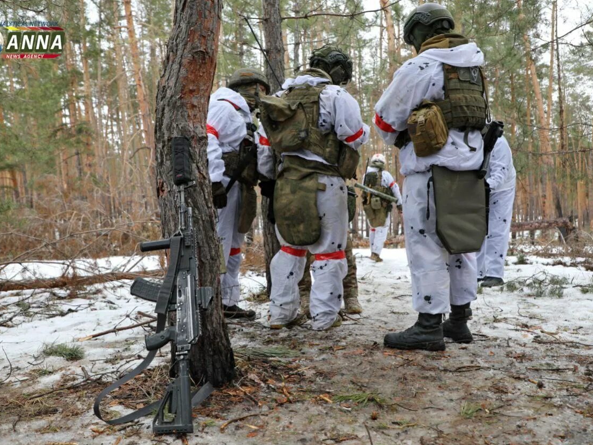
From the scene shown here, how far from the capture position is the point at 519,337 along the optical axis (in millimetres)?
3177

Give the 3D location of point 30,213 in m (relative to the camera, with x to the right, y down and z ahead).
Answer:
(-5.57, -0.20, 9.00)

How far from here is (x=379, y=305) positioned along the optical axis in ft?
15.0

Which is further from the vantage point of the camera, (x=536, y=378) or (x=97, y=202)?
(x=97, y=202)

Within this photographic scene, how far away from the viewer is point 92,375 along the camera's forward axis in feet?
8.59

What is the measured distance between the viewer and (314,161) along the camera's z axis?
3510mm

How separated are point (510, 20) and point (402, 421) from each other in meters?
5.09

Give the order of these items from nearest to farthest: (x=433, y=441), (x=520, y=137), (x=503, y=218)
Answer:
(x=433, y=441)
(x=503, y=218)
(x=520, y=137)

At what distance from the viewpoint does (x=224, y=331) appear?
7.85 feet

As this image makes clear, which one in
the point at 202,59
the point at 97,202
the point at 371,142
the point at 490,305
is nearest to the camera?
the point at 202,59

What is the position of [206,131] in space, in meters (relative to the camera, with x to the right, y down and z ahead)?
(-0.50, -0.50, 2.37)

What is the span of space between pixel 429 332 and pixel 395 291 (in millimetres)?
2400

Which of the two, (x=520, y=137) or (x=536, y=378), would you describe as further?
(x=520, y=137)

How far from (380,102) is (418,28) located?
65cm

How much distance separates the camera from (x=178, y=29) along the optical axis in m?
2.32

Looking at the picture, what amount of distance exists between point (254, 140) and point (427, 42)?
5.67 feet

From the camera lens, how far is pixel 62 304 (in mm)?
4578

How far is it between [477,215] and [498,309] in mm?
1590

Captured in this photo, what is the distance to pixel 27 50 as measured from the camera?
6.72m

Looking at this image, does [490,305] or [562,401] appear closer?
[562,401]

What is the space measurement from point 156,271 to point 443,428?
4.36m

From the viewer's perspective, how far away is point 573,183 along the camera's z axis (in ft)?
34.5

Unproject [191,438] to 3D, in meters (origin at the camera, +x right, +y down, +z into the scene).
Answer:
(-0.44, 0.91, 1.81)
